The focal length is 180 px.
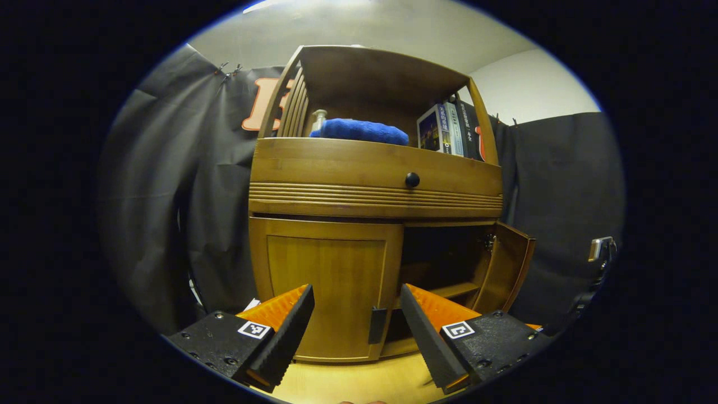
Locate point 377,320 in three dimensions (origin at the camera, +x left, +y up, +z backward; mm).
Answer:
(-39, -282, -306)

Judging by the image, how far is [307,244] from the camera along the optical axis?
0.287m

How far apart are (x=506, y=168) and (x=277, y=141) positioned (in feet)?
3.950

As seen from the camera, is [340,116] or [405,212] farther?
[340,116]

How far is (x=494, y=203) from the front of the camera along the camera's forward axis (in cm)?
32.8

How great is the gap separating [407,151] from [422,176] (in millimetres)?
57

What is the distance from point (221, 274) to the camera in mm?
499

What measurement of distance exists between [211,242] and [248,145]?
43.4 centimetres

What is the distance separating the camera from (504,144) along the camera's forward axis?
0.816 metres

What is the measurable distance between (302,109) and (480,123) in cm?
59.2

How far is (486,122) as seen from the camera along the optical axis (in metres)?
0.349

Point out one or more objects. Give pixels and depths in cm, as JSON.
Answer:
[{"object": "shoe cabinet", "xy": [371, 191], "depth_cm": 29.2}]

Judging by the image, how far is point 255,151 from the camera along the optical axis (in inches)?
10.26

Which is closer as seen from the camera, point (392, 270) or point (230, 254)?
point (392, 270)

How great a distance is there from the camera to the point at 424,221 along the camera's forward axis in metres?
0.312

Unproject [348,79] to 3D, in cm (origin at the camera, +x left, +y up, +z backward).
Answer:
(4.1, 50.3, -50.0)

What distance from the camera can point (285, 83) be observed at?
0.307m

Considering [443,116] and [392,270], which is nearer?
[392,270]
